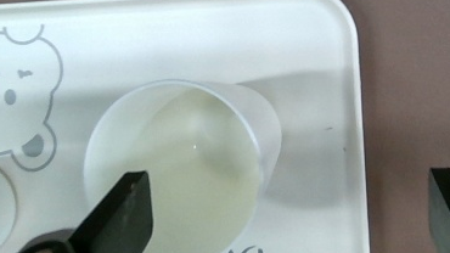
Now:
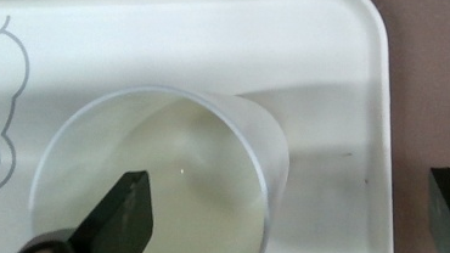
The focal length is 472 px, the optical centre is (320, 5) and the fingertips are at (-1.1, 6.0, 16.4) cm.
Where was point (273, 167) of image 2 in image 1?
[268, 141]
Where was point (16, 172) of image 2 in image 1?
[58, 152]
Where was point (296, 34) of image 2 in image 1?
[283, 32]
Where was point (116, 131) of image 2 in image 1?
[142, 117]
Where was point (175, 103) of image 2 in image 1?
[188, 92]
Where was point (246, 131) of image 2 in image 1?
[245, 113]
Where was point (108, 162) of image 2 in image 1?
[138, 139]
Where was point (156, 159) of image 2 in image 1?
[174, 138]
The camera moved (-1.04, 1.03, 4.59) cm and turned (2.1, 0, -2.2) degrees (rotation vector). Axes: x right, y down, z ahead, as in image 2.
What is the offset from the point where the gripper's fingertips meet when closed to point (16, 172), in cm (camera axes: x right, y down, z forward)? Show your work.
Match in image 1: (58, 152)
Lens distortion: small
With the camera's turn undone = (58, 152) rotated by (-2.1, 0, 2.2) degrees = (49, 161)
Parallax in x = 49 - 16 = 33 px
Pixels from centre = 49 - 320 = -271 px
Depth = (focal length * move right - pixels from centre * move ahead) / parallax = (472 * (-1.04) - (-271) * 4.59) / 33 = (-490.88 - (-1243.89)) / 33 = 753.01 / 33 = 22.8 cm
Right of the camera ~ -14.9 cm
Down from the camera ~ 8.1 cm
From the fingertips = (right, down, depth) - fingertips = (-14.9, 8.1, 22.8) - (-1.1, 6.0, 16.4) = (-13.8, 2.1, 6.4) cm
If I closed now, would that point be between the fingertips? no
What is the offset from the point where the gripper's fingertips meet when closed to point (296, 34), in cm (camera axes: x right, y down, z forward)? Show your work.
Match in image 1: (283, 32)
Lens distortion: small
With the camera's turn undone = (283, 32) rotated by (-2.1, 0, 2.2) degrees = (282, 48)
Parallax in x = 282 - 296 = -14 px
Pixels from centre = 282 - 320 = -38 px
Depth = (focal length * move right - pixels from centre * move ahead) / parallax = (472 * (-1.04) - (-38) * 4.59) / (-14) = (-490.88 - (-174.42)) / (-14) = -316.46 / (-14) = 22.6 cm
Right of the camera = (x - centre x) * depth / focal length = (296 - 320) * 22.6 / 472 = -1.1 cm
Down from the camera = (y - centre y) * depth / focal length = (34 - 5) * 22.6 / 472 = 1.4 cm
From the fingertips = (right, down, depth) - fingertips = (-1.1, 1.4, 22.6) - (-1.1, 6.0, 16.4) = (0.0, -4.6, 6.2) cm
If I closed now, would that point be between the fingertips? no
